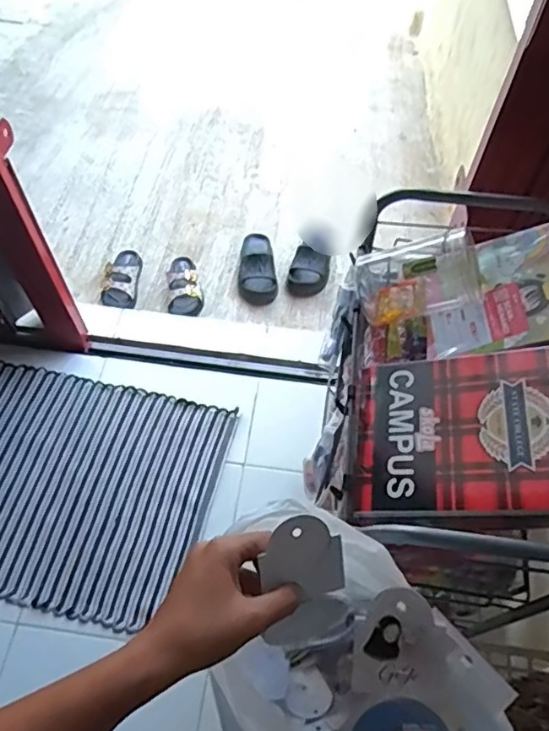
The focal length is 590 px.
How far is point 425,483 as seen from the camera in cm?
57.5

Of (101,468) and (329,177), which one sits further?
(329,177)

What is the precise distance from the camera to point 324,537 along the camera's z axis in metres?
0.394

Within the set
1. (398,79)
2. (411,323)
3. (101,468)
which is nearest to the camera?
(411,323)

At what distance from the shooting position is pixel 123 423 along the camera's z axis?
4.539 ft

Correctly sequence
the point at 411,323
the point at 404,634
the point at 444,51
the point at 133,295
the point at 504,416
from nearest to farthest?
the point at 404,634, the point at 504,416, the point at 411,323, the point at 133,295, the point at 444,51

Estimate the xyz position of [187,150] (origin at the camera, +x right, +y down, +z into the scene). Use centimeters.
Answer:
(-30.9, -76.8, 209.5)

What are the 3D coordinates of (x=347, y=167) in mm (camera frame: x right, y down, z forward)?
(254, -688, 2036)

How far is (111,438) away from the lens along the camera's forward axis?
4.492 ft

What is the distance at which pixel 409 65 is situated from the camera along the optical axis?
102.13 inches

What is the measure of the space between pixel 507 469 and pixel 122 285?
1299mm

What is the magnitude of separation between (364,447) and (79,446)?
928 mm

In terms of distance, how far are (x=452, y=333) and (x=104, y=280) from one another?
3.870 feet

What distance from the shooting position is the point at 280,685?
2.140ft

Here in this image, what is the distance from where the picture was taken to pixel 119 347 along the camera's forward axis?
1.509 metres

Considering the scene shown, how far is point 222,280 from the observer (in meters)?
1.727

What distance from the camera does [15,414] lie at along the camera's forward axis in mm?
1391

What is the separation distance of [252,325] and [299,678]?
1.041 meters

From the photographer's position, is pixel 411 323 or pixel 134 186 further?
pixel 134 186

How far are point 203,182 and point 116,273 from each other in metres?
0.540

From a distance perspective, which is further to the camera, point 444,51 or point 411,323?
point 444,51

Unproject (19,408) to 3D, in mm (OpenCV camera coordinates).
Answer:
(-609, 102, 1403)

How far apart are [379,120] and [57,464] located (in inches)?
66.43
